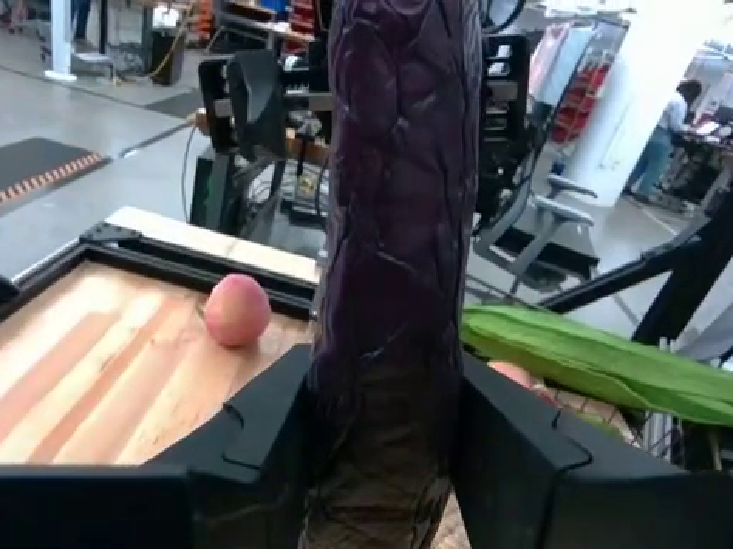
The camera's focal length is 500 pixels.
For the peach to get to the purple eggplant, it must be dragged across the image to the right.
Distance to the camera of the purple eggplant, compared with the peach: closer.
